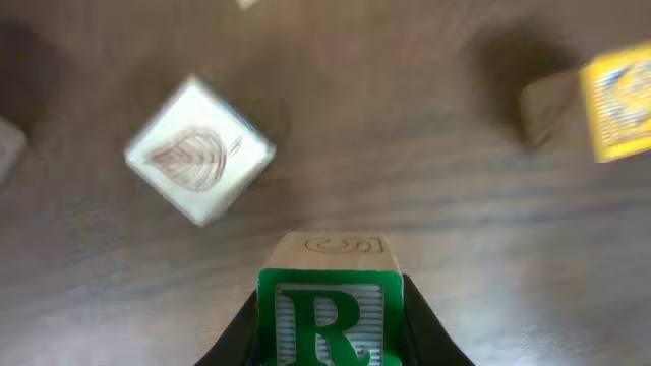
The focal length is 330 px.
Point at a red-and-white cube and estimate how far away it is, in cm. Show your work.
Location: (197, 153)
Edges: (156, 115), (240, 189)
Size in the image = sqrt((240 - 156)^2 + (189 - 115)^2) = 112 px
Physical size: about 3.3 cm
Depth = focal length * physical size / size in the image = 330 * 3.3 / 112 = 9.7 cm
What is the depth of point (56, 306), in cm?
12.9
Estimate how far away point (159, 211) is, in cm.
12.9
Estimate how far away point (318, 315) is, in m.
0.064
